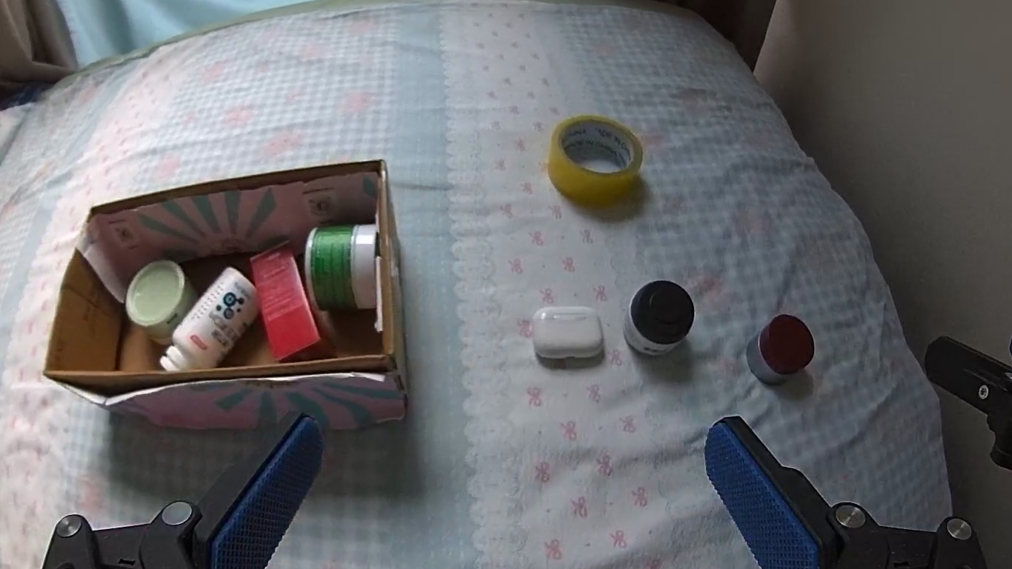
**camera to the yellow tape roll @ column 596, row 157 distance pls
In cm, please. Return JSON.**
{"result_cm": 49.2}

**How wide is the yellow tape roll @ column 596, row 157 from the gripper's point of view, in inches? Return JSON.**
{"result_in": 3.7}

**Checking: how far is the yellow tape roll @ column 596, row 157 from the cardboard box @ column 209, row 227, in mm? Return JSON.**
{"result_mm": 410}

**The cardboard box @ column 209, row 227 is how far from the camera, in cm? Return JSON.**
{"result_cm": 35.2}

